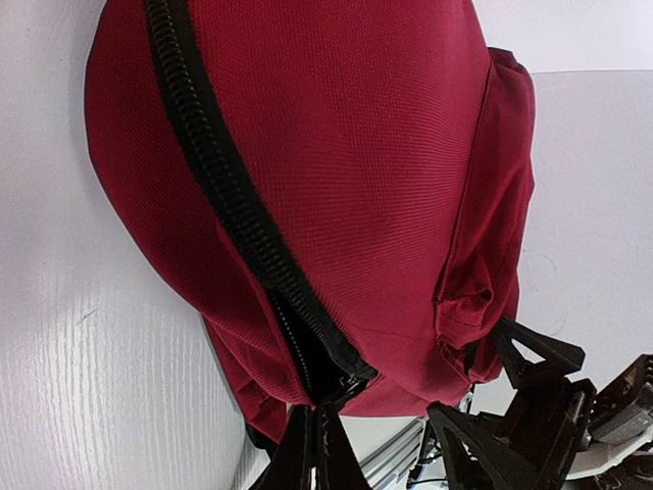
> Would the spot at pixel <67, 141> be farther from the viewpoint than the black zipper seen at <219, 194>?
yes
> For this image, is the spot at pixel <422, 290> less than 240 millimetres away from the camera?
yes
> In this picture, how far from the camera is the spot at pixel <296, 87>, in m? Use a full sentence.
In this image, the depth of the spot at pixel <296, 87> is roughly 0.081 metres.
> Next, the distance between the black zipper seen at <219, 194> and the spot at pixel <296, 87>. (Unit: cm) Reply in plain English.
Straight-line distance, the black zipper seen at <219, 194> to the spot at pixel <296, 87>: 3.4 centimetres.
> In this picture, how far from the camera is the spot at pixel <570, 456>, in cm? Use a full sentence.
Measured from the camera, the spot at pixel <570, 456> is 15.3 centimetres away.
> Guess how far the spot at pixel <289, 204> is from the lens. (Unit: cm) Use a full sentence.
Seen from the camera, the spot at pixel <289, 204> lies at a depth of 8.4 centimetres.
